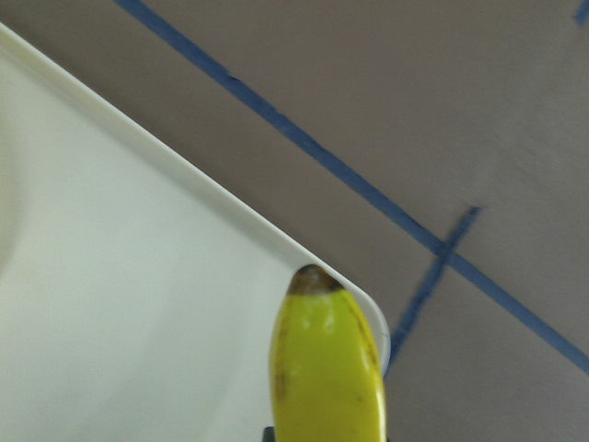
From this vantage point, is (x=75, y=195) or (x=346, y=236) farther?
(x=346, y=236)

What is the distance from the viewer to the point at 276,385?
12.9 centimetres

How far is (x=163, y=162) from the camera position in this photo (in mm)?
239

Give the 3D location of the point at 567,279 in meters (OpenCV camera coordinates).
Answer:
(0.200, 0.041, 0.314)

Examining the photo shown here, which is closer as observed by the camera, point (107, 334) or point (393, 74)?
point (107, 334)

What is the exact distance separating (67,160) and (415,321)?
228 mm

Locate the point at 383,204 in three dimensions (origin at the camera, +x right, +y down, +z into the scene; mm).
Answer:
(57, -12, 277)

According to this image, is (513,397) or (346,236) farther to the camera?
(513,397)

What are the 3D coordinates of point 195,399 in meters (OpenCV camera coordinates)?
(-0.055, 0.097, 0.237)

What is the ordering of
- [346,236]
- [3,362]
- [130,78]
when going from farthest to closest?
[346,236]
[130,78]
[3,362]

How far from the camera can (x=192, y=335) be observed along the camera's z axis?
0.784ft

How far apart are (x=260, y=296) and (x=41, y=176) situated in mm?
134

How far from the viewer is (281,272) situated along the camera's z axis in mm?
253

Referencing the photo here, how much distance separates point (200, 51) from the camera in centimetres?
25.2

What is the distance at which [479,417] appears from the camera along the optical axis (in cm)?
28.7

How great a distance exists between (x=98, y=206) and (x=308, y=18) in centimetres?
17.1

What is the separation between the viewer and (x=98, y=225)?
0.753ft

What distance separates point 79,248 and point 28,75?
0.09 metres

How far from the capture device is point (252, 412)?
9.62 inches

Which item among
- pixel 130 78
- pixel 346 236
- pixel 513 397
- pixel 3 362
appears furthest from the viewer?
pixel 513 397

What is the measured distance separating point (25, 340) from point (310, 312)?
171mm

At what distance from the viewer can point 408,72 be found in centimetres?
28.8

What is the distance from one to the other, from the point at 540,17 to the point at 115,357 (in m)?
0.37
